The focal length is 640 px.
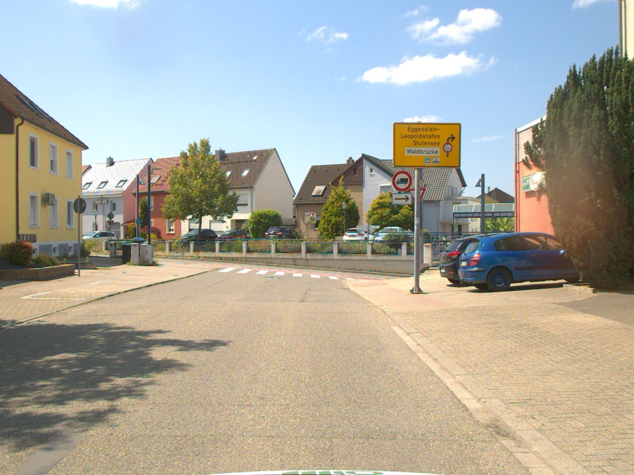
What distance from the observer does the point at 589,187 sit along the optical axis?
577 inches

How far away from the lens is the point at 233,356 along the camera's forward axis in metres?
8.08

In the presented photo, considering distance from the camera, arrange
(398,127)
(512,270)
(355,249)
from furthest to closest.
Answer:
1. (355,249)
2. (398,127)
3. (512,270)

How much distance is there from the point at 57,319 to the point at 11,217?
2176 centimetres

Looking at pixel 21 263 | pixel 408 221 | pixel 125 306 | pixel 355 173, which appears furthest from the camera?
pixel 355 173

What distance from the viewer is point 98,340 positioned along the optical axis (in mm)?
9548

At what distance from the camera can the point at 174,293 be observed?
63.2 ft

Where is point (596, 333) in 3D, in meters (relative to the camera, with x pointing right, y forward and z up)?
(4.07, 9.44, -1.34)

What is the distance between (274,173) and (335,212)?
60.0 feet

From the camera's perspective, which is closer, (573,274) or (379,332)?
(379,332)

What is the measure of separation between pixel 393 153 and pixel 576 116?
5449 mm

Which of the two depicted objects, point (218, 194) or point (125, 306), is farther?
point (218, 194)

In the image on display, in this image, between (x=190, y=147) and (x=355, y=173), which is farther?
(x=355, y=173)

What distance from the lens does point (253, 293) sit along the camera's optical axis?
1968 centimetres

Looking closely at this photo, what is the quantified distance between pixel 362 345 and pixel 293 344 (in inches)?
38.9

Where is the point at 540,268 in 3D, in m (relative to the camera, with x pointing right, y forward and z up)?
(5.73, 16.61, -0.77)

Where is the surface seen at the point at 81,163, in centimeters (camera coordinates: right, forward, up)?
(-1598, 4287, 481)

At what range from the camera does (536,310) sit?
12120 mm

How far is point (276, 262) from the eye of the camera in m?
49.2

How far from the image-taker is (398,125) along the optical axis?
18.7m

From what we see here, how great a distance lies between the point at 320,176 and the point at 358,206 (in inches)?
302

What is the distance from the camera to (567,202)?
15.3 m

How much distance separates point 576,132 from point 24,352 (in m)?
11.7
